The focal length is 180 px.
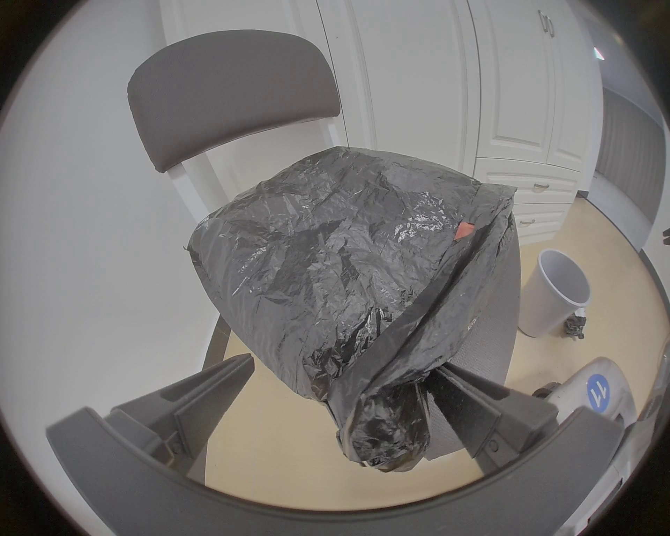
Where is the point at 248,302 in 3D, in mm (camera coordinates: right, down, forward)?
(-75, 29, 148)

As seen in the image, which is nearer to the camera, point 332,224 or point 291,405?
point 332,224

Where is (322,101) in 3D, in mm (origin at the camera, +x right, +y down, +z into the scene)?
(-26, -343, 289)

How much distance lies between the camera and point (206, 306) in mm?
600

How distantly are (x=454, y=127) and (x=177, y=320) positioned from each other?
1.013m

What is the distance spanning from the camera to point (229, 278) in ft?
0.543

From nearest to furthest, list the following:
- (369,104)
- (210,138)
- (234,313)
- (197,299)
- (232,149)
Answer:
(234,313) → (210,138) → (369,104) → (232,149) → (197,299)

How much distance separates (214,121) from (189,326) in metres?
0.604

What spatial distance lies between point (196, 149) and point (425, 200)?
322 mm

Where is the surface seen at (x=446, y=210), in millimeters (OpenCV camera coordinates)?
(142, -74, 202)

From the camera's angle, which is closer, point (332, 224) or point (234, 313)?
point (234, 313)

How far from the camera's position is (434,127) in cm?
37.5

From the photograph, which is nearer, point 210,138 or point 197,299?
point 210,138

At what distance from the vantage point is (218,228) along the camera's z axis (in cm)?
20.6

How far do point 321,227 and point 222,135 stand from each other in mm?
212

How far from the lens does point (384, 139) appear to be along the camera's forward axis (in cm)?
41.2

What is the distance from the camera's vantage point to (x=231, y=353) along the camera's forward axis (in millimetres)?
629

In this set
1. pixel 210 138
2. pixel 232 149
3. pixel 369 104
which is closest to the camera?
pixel 210 138

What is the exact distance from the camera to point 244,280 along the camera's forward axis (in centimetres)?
16.0

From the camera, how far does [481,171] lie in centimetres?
44.9

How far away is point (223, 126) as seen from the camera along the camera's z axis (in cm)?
19.2

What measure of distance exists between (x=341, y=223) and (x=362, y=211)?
0.105 ft

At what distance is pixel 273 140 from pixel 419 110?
0.391 m
